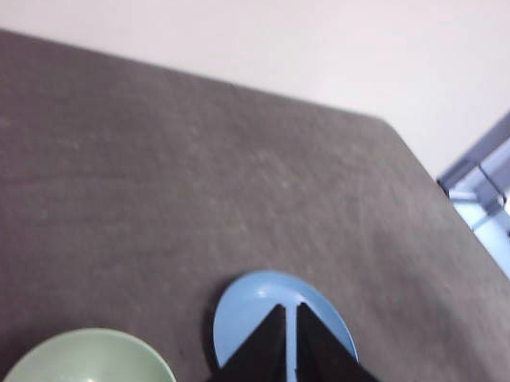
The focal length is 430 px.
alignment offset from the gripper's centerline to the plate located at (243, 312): Left: 6.0 centimeters, down: 22.9 centimeters.
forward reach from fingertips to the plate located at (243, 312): 34.7 centimeters.
